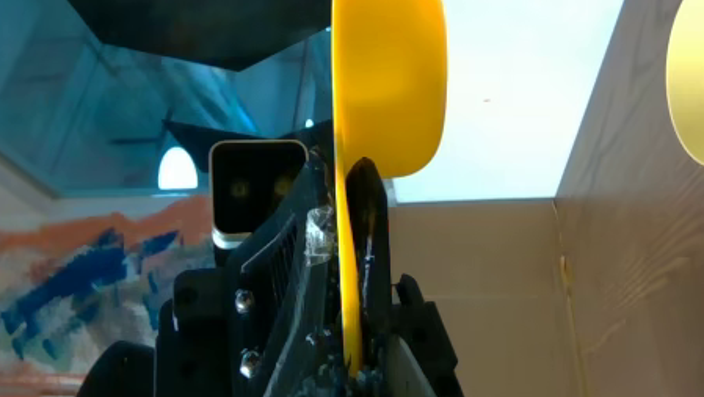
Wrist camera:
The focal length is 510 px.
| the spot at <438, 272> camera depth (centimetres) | 110.0 |
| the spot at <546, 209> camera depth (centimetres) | 111.6 |
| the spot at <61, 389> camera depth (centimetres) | 106.9 |
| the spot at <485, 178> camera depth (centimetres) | 106.6 |
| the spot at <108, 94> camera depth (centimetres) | 134.4 |
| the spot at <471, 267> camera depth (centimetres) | 109.2 |
